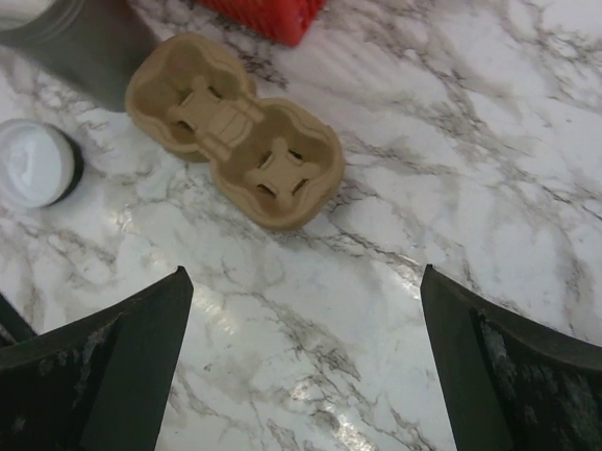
I need to line up with the round white plastic lid located at [30, 165]. How far sideways (centimetres)? left: 30.4
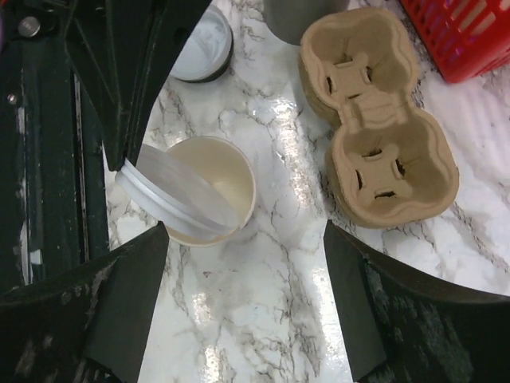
I need to line up with the round white plastic lid located at [204, 55]. How far sideways (centimetres)? left: 5.4
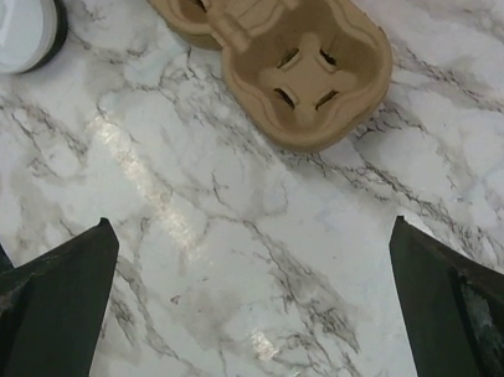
I need to line up with the round white plastic lid located at [8, 6]. How far sideways (centimetres)? left: 22.5
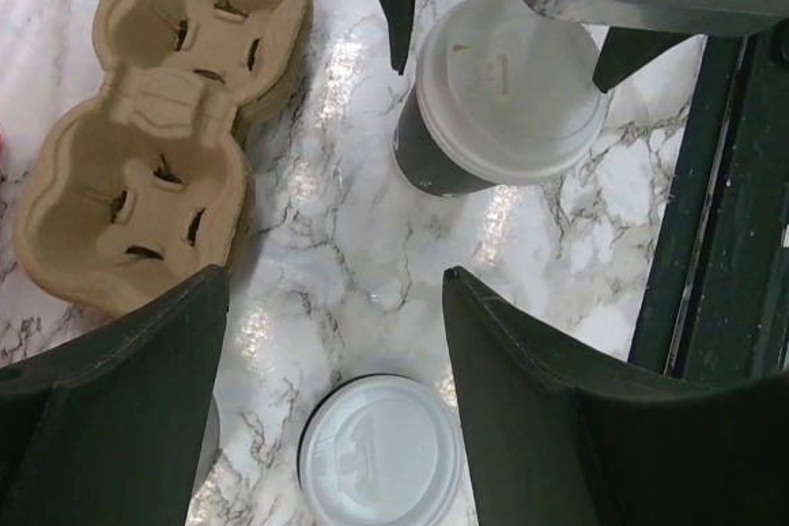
I need to line up with the lid located at [509, 98]. How far sideways (centimetres)? right: 7.1
